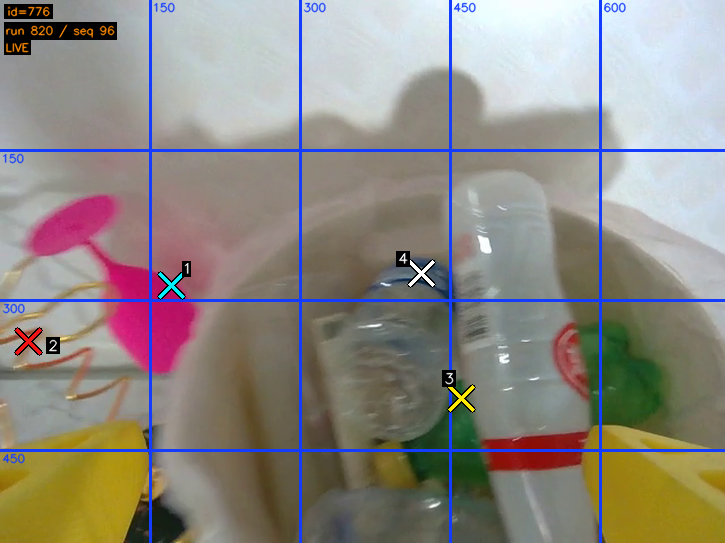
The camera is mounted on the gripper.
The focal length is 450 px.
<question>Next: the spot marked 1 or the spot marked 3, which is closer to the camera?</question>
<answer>The spot marked 3.</answer>
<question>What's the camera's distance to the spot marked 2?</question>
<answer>631 millimetres.</answer>
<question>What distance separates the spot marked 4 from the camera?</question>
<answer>261 millimetres.</answer>
